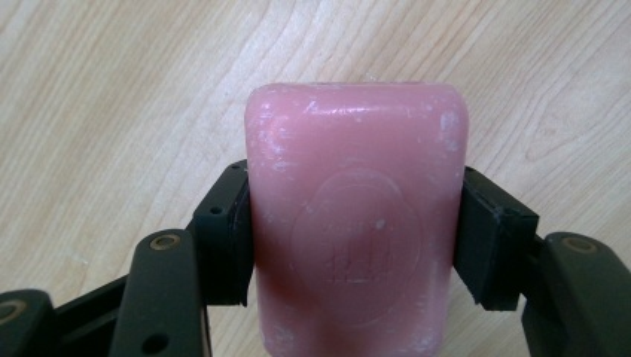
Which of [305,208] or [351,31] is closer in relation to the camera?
[305,208]

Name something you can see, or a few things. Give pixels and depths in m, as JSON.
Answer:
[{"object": "pink rectangular soap bar", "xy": [357, 216], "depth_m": 0.075}]

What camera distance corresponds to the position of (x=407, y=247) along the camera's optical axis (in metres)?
0.077

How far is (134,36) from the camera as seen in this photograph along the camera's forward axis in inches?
5.34

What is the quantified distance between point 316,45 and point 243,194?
80mm

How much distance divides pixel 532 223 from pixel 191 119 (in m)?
0.130

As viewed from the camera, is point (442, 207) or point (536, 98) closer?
point (442, 207)

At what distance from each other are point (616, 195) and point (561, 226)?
0.026m

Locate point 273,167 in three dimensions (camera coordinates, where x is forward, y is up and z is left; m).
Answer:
(0.074, 0.002, 0.009)

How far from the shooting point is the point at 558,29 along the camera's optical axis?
127 mm

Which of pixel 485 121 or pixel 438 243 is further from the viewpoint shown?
pixel 485 121

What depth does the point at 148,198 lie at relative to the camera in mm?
151

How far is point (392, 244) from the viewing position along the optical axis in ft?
0.252

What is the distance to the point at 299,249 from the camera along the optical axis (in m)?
0.078

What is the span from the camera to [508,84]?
0.435 ft

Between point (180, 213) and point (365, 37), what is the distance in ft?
0.373

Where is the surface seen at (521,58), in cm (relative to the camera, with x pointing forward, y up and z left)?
(13.0, 4.9, -8.5)

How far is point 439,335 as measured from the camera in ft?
0.279
